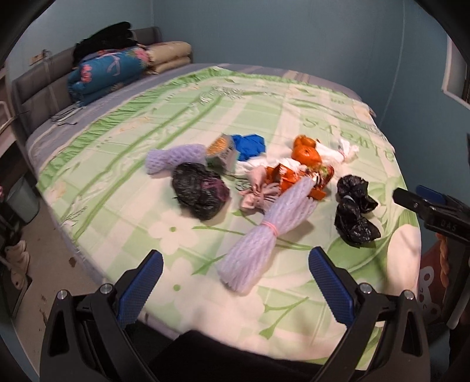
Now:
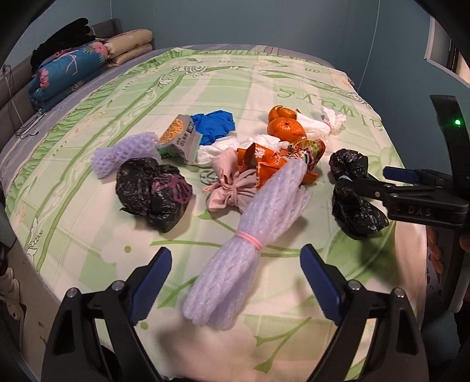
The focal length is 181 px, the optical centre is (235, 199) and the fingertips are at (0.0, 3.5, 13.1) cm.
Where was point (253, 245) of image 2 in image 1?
[271, 230]
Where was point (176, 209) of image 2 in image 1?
[218, 204]
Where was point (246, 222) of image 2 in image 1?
[269, 215]
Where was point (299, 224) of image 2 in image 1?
[307, 227]
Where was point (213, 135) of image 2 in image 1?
[248, 154]
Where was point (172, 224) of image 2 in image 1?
[213, 215]
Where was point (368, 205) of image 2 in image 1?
[365, 221]
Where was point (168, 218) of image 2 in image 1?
[211, 209]
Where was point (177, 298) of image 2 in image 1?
[209, 268]
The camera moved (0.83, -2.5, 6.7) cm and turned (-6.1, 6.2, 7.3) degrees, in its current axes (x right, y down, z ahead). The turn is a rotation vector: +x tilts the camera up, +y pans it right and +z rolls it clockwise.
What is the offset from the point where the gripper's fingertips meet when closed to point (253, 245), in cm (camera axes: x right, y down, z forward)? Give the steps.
Match in image 1: (271, 230)
Lens distortion: small
Corrected for the turn = (271, 230) rotated by (6.1, -6.2, -7.3) degrees = (253, 207)
Disparity in y = 207 - 245 = -38 px
Pixels from centre = 207 - 199 = 8 px
Depth = (focal length * move down - pixels from centre * move ahead) / disparity = (181 * (-2.5) - 8 * 6.7) / (-38) = (-452.5 - 53.6) / (-38) = -506.1 / (-38) = 13.3 cm
Right of the camera = (x - centre x) * depth / focal length = (253 - 235) * 13.3 / 181 = 1.3 cm
Down from the camera = (y - centre y) * depth / focal length = (245 - 199) * 13.3 / 181 = 3.4 cm
From the fingertips = (right, down, depth) - fingertips = (1.3, 3.4, 13.3) - (0.0, 3.5, 13.1) = (1.3, -0.1, 0.2) cm
Is that point where the fingertips would close? yes
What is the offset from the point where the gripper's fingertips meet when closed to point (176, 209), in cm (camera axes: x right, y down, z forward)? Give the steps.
Match in image 1: (218, 204)
Lens distortion: too large to triangulate
Estimated depth ~ 17.3 cm
Right of the camera ~ -5.8 cm
Down from the camera ~ 1.0 cm
From the fingertips = (right, down, depth) - fingertips = (-5.8, 1.0, 17.3) - (0.0, 3.5, 13.1) = (-5.8, -2.5, 4.2) cm
Is that point where the fingertips would close? no
